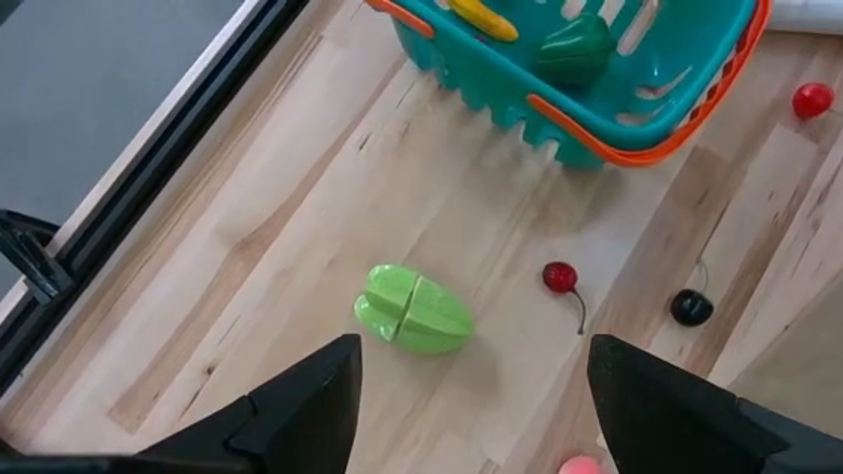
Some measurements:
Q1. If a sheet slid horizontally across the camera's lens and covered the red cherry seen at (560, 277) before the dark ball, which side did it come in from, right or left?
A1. left

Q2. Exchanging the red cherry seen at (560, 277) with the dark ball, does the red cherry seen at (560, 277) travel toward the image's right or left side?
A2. right

